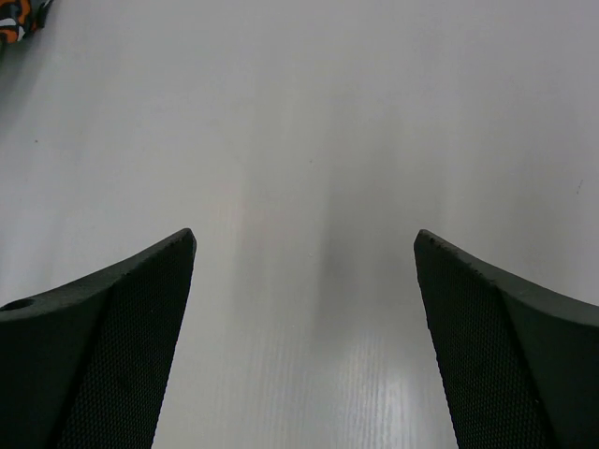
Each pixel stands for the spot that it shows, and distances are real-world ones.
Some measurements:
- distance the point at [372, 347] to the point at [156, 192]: 251 mm
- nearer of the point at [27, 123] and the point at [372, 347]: The point at [372, 347]
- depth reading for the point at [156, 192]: 360 mm
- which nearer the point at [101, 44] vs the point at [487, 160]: The point at [487, 160]
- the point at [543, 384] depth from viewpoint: 67 mm
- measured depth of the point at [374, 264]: 263 mm
